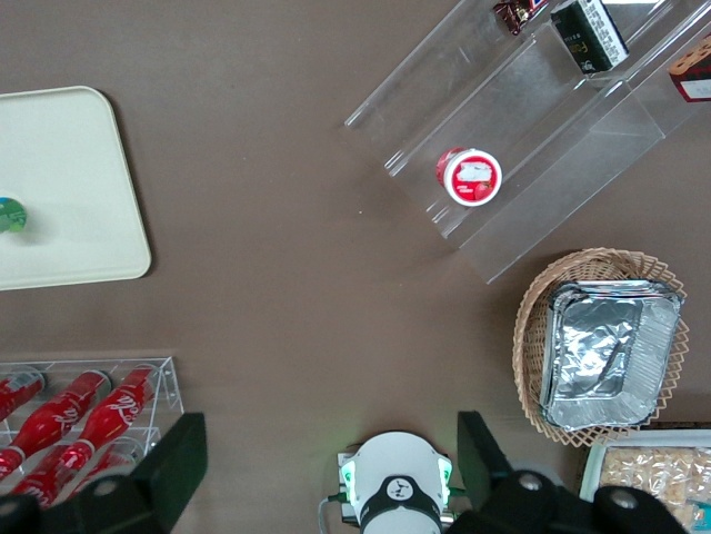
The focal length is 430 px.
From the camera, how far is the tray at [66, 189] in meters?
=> 0.599 m, roughly.
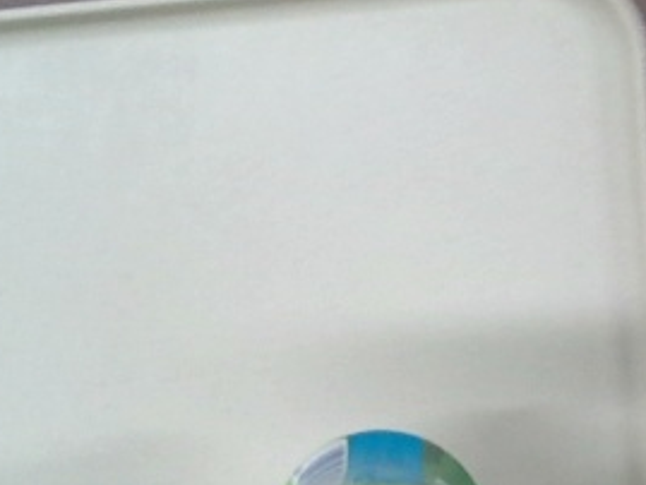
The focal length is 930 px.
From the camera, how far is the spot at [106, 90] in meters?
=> 0.318 m, roughly.
